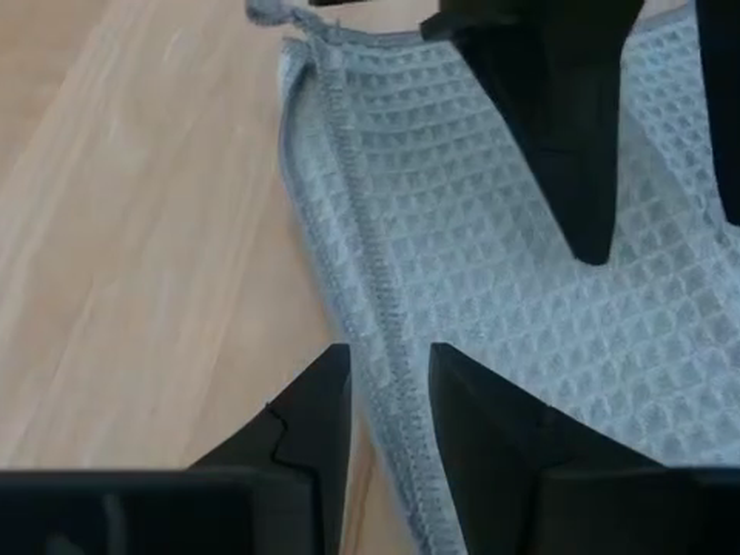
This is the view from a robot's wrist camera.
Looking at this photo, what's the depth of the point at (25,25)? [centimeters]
20.1 centimeters
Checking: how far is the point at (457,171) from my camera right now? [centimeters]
16.6 centimeters
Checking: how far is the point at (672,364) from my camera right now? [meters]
0.146 meters
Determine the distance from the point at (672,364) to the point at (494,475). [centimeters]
10.1 centimeters
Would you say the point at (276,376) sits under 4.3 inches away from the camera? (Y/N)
N
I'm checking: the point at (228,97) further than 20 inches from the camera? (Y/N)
N
